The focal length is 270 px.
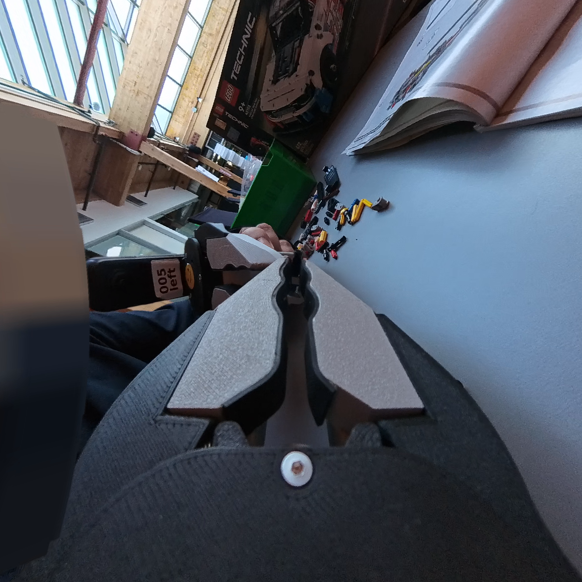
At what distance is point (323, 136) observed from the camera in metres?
0.640

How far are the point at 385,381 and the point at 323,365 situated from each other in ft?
0.056

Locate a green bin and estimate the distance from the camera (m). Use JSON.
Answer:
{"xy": [274, 189], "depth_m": 0.491}

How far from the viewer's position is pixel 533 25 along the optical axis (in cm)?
12.8

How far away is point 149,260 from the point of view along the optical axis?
0.803 ft

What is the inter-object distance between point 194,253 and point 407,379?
21.4 centimetres

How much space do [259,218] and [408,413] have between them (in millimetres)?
497

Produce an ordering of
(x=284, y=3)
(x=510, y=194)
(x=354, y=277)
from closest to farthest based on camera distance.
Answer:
(x=510, y=194) → (x=354, y=277) → (x=284, y=3)

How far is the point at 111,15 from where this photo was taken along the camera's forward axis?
4456 millimetres

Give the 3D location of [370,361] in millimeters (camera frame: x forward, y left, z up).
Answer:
(77, -23, -20)

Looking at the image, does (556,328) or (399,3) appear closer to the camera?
(556,328)

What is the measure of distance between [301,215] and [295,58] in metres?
0.332

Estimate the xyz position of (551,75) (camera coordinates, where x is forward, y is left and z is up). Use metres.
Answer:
(0.123, -0.125, 0.104)

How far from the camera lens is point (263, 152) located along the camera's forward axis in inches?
27.15

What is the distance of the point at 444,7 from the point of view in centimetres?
28.0

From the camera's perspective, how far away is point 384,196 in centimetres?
23.3

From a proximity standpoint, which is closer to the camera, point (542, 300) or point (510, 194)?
point (542, 300)

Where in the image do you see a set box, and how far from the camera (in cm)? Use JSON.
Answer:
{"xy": [288, 56], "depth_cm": 53.1}

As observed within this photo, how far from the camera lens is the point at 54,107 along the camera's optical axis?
3.395 metres
